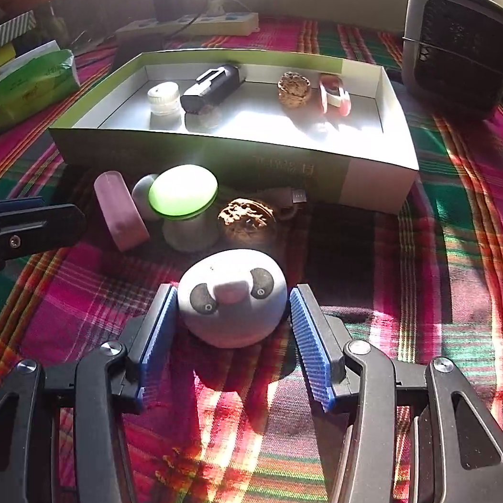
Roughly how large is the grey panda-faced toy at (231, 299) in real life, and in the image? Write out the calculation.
True size ≈ 4.3 cm
Opposite edges: (182, 316), (285, 282)
Apparent size = sqrt((285 - 182)^2 + (316 - 282)^2) = 108 px
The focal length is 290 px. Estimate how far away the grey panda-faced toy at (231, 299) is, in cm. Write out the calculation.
Depth = focal length * true size / apparent size = 290 * 4.3 / 108 = 11.5 cm
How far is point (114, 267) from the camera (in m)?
0.15
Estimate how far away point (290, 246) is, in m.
0.15
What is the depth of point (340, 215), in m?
0.15
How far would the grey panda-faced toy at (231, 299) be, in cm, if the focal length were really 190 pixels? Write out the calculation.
Depth = focal length * true size / apparent size = 190 * 4.3 / 108 = 7.6 cm
